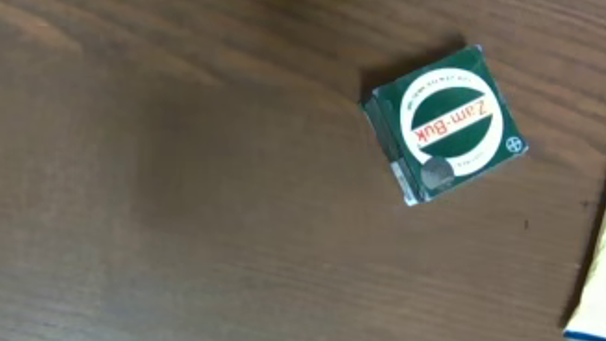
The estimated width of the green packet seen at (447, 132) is 6.4 centimetres.
